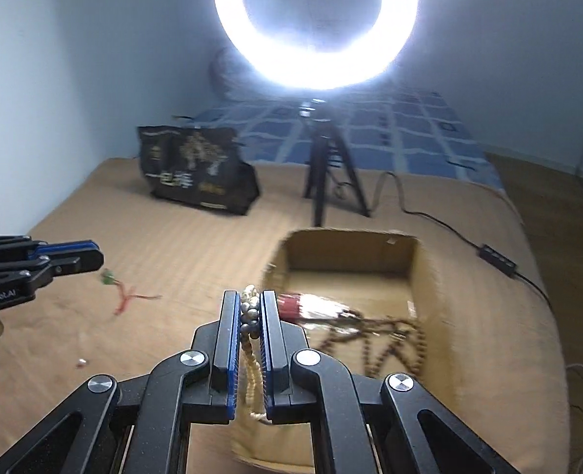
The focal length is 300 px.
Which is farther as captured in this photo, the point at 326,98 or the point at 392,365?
the point at 326,98

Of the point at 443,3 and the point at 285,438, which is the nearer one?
the point at 285,438

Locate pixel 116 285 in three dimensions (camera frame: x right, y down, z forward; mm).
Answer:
(-248, 74, 375)

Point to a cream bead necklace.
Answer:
(251, 366)

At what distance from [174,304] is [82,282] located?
0.569 ft

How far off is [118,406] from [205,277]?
1.134 ft

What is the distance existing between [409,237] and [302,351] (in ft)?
0.967

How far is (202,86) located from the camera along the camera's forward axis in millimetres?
1067

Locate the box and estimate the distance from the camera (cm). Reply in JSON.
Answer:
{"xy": [348, 249], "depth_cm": 36.3}

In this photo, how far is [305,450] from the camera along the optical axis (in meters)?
0.214

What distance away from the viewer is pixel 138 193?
57.7 centimetres

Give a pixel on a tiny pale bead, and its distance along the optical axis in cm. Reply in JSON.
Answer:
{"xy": [81, 362], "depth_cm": 27.4}

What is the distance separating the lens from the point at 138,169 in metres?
0.657

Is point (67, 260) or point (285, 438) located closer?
point (67, 260)

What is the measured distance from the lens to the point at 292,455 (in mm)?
211

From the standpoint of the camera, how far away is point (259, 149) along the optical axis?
73.1 centimetres

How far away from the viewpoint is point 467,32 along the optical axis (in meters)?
1.078

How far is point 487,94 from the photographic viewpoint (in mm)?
1252

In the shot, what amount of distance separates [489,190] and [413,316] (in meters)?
0.396

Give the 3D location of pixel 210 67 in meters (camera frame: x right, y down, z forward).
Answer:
(-0.323, -0.715, 1.088)
